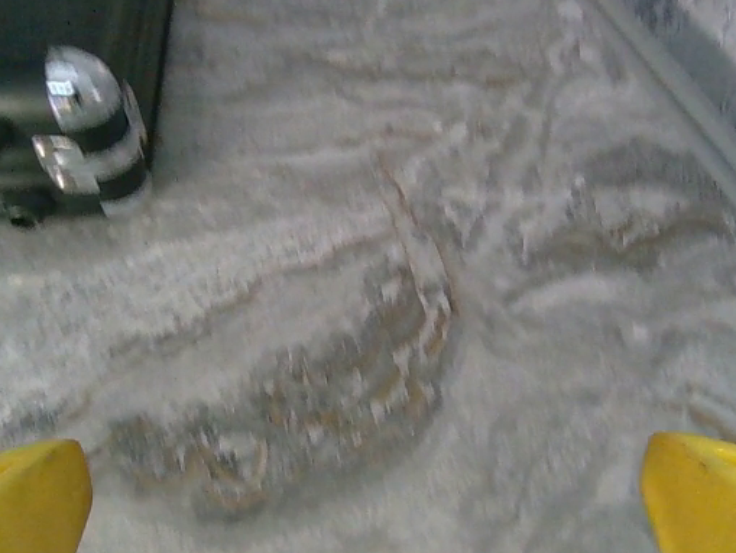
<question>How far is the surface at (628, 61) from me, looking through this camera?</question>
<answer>about 27.5 centimetres</answer>
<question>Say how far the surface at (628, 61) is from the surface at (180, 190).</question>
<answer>about 22.3 centimetres</answer>
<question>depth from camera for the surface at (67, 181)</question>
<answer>about 17.7 centimetres</answer>
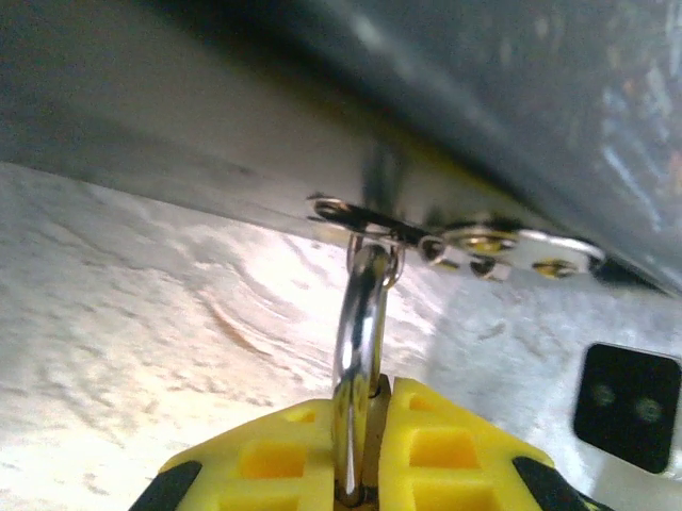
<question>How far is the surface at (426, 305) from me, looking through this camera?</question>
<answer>about 16.7 centimetres</answer>
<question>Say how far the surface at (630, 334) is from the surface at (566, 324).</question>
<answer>about 13.9 centimetres</answer>
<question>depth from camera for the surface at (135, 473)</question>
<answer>about 9.5 centimetres</answer>
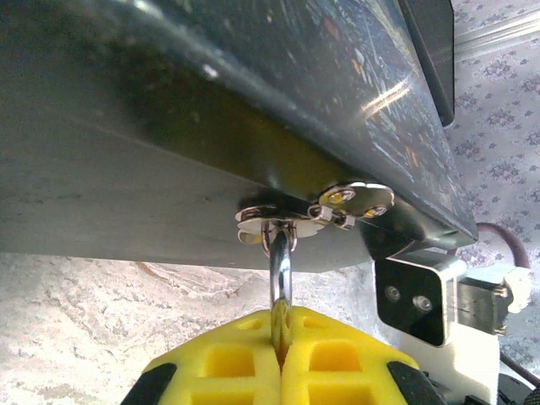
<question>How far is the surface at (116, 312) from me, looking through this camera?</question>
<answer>about 14.7 centimetres</answer>
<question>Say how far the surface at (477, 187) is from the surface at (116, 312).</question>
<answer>about 70.2 centimetres</answer>
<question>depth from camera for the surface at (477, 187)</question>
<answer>about 64.9 centimetres</answer>
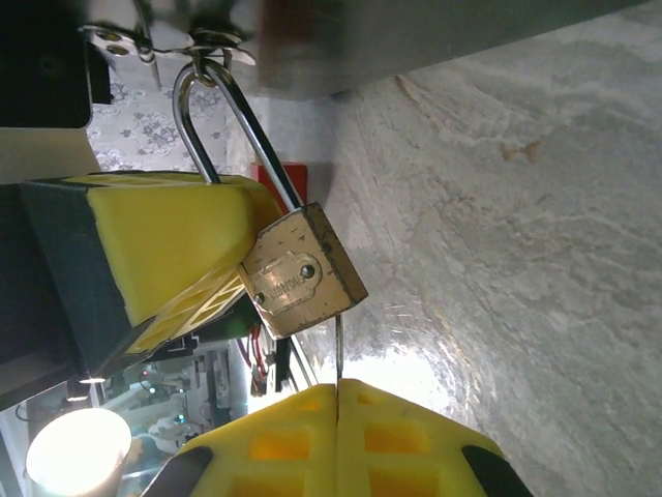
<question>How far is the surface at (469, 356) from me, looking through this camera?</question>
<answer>about 11.6 centimetres</answer>
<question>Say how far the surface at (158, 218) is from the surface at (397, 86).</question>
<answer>about 9.7 centimetres</answer>
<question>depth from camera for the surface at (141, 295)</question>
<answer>about 8.2 centimetres</answer>
